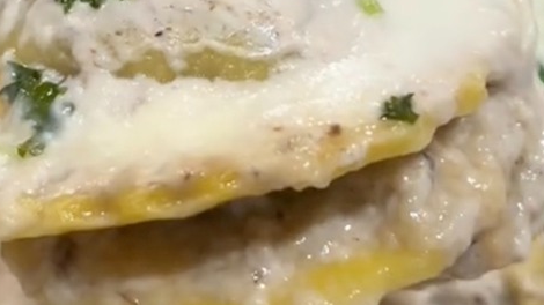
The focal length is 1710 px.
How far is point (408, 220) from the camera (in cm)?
19.9
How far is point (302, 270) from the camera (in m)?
0.198
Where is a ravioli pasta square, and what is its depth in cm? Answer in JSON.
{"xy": [302, 244], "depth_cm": 20.0}
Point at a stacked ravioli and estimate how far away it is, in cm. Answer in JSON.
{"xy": [228, 116], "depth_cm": 19.3}
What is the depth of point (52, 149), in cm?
19.5
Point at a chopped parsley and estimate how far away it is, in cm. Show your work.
Location: (34, 105)
Edges: (26, 66), (43, 150)
Span in the image = √((43 - 26)² + (150 - 66)²) = 86 px
Actual span ≈ 1.0 cm
Distance = focal length · actual span / span in the image = 1710 · 1.0 / 86 = 19.9 cm
